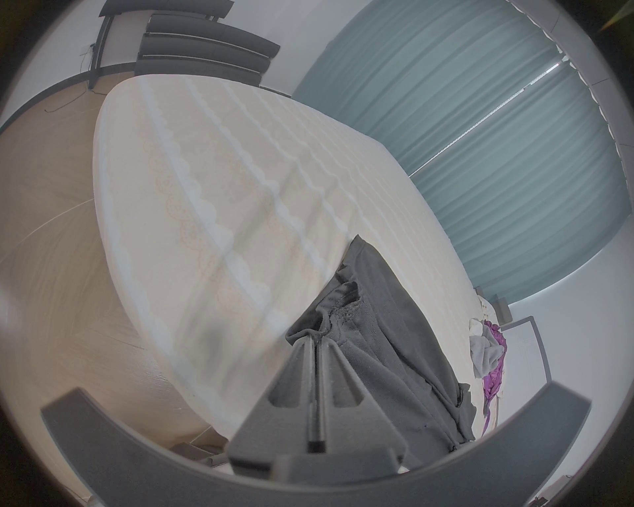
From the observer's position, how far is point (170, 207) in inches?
4.25

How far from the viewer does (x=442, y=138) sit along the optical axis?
1.113 meters

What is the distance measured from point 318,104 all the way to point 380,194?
2037 millimetres

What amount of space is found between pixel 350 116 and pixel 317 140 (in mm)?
1705

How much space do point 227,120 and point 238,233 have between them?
7.70 inches

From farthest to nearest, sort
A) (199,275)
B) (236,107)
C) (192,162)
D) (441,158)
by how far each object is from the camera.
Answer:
(441,158) > (236,107) > (192,162) > (199,275)

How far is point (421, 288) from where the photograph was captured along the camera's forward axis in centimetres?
33.2

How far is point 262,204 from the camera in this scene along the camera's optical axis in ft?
0.545

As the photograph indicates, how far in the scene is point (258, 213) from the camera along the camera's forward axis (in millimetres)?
158

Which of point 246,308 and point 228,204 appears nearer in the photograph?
point 246,308

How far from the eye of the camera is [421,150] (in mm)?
1253

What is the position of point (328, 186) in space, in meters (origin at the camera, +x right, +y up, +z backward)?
(0.020, 0.109, -0.267)

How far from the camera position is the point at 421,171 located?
1.323 m

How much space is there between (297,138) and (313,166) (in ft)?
0.279

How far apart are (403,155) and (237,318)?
1808mm

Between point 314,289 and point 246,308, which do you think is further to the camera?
point 314,289

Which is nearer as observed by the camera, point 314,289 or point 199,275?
point 199,275

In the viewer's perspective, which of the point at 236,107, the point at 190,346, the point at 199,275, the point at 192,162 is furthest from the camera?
the point at 236,107

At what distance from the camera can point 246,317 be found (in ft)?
0.377

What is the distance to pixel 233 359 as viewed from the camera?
0.096 m

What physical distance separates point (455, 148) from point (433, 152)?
0.679 feet

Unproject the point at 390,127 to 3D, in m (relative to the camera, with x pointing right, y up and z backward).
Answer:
(0.713, 1.207, -1.327)

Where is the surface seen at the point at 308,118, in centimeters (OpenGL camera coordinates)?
(-2.2, 38.3, -40.4)
